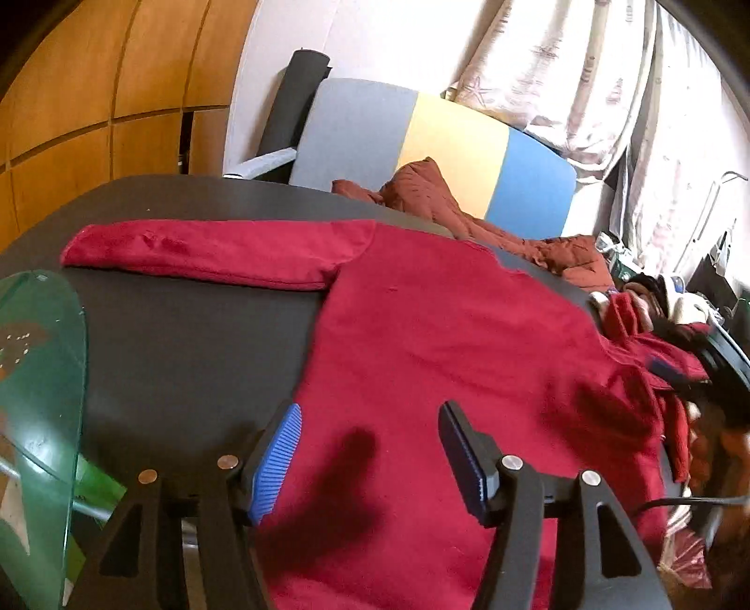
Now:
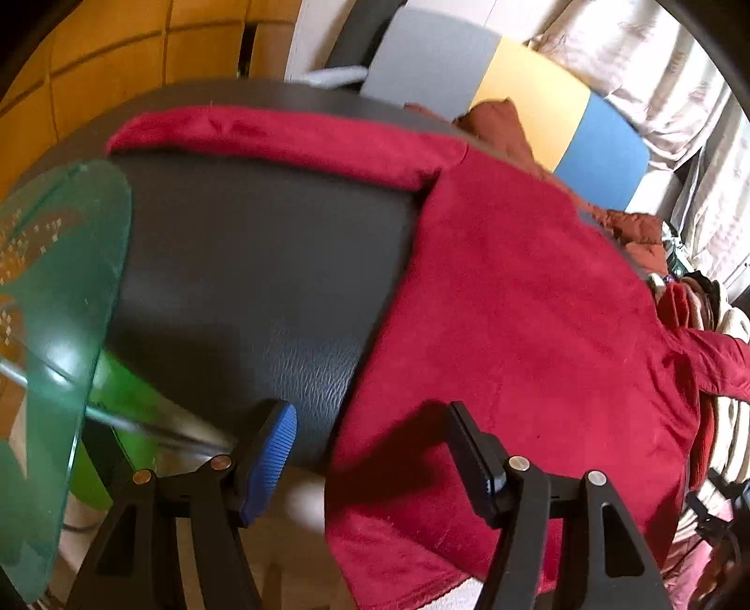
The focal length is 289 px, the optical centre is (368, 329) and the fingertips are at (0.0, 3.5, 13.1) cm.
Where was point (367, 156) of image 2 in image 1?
[277, 261]
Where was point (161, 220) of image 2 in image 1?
[112, 343]
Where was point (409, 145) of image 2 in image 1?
[320, 238]
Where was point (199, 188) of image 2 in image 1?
[140, 310]
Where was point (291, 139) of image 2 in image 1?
[210, 253]
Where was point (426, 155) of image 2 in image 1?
[336, 247]
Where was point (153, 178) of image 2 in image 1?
[100, 299]
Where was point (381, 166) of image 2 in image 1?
[289, 271]
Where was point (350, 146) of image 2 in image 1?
[263, 252]
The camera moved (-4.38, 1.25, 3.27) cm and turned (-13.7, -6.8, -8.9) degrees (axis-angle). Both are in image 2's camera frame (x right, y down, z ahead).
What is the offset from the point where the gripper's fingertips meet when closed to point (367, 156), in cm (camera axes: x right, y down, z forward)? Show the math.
In image 1: (277, 261)
Lens distortion: too large to triangulate
Depth by eye ≈ 22.3 cm
Right of the camera ≈ -0.1 cm
Down from the camera ≈ -15.3 cm
Offset = (right, down, depth) − fingertips = (-0.1, -15.3, 22.3) − (0.0, 3.5, 13.1) = (-0.1, -18.8, 9.2) cm
Between the fingers? no
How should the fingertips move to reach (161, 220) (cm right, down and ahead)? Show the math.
In image 1: (112, 343)
Lens distortion: too large to triangulate
Depth by eye ≈ 15.5 cm
Right of the camera ≈ -14.6 cm
Down from the camera ≈ -7.7 cm
Offset = (right, down, depth) − fingertips = (-14.6, -7.7, 15.5) − (0.0, 3.5, 13.1) = (-14.6, -11.2, 2.4) cm
Between the fingers? no
